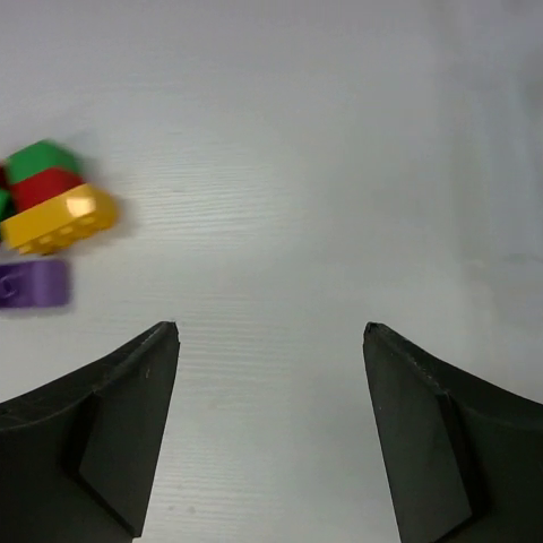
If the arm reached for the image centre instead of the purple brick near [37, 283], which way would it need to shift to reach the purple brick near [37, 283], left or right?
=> left
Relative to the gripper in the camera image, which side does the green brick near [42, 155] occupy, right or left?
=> left
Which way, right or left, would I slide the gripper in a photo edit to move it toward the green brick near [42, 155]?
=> left
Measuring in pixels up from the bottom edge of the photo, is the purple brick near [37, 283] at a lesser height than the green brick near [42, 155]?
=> yes
